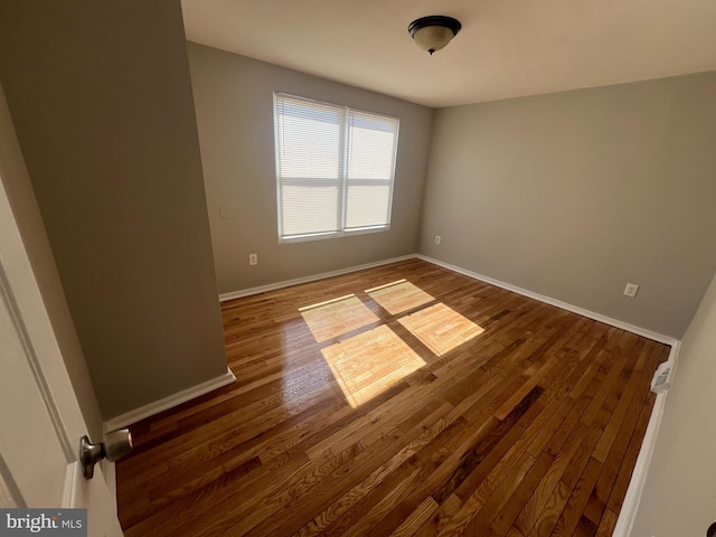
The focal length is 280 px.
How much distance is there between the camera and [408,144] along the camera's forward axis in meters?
3.75

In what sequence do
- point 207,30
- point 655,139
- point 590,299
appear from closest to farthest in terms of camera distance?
point 207,30, point 655,139, point 590,299

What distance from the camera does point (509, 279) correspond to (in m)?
3.45

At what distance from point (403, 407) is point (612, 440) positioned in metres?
1.15

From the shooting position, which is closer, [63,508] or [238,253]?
[63,508]

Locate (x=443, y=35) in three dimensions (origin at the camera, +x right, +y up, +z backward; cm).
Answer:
(50, 136, -162)

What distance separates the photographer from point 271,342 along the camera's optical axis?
2.19 metres

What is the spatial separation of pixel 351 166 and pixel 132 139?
2.42 metres

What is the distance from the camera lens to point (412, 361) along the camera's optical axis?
2061 millimetres

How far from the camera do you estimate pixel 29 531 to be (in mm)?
317

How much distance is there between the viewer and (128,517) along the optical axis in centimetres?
110

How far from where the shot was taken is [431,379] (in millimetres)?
1893

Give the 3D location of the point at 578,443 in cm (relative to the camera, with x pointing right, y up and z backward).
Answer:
(120, -95, -150)

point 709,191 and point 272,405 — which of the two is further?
point 709,191

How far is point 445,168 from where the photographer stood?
3.87m

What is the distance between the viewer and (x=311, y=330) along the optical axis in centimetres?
238

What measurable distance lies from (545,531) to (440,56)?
2858 millimetres

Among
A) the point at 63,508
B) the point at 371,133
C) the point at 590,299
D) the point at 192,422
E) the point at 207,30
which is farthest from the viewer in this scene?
the point at 371,133

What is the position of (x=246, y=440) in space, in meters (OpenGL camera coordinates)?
(-0.57, -0.89, -1.43)

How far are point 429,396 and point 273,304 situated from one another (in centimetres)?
172

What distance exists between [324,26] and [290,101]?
40.4 inches

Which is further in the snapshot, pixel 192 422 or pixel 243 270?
pixel 243 270

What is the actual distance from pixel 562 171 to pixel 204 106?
3421 mm
